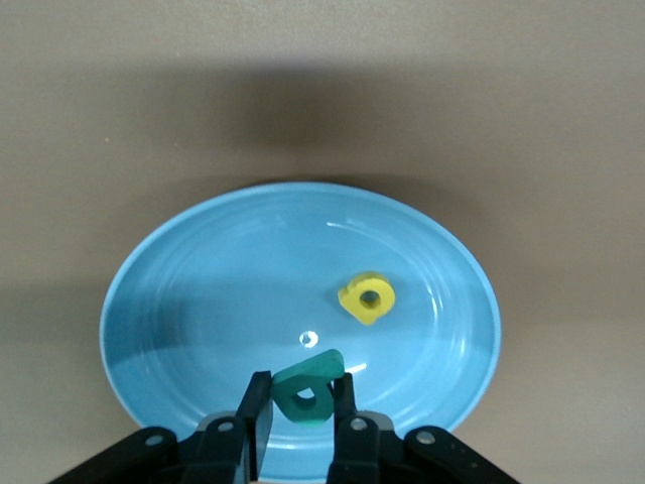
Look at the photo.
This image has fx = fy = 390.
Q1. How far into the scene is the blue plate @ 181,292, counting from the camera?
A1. About 0.195 metres.

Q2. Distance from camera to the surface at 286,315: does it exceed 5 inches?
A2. Yep.

